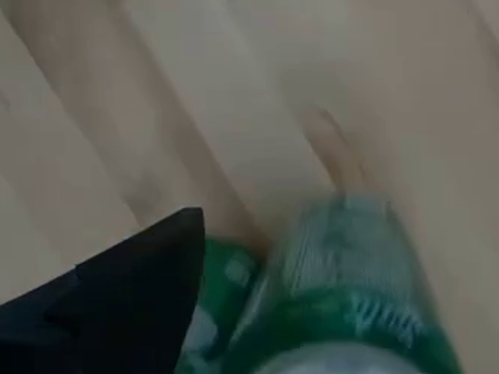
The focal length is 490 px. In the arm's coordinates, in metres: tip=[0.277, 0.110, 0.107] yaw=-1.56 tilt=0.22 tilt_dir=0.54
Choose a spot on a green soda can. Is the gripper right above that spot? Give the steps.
Green soda can: pixel (341, 346)
Going straight down, the gripper lands at: (357, 137)
Error right in the image ~ -0.002 m
Error up in the image ~ -0.027 m
Image right, in the arm's axes = (cos(yaw), sin(yaw)) = (cos(-1.56), sin(-1.56)) = (0.011, -1.000)
Image up, in the arm's axes = (-sin(yaw), cos(yaw)) = (1.000, 0.011)
Move = error right * image right + error up * image up = -0.002 * (0.011, -1.000) + (-0.027) * (1.000, 0.011) = (-0.027, 0.002) m
Goal = tip + move = (0.277, 0.110) + (-0.027, 0.002) = (0.250, 0.112) m
Length of the move = sqrt((-0.027)**2 + 0.002**2) = 0.027 m
Lined up (within 0.02 m)? 0.027 >= 0.02, so no
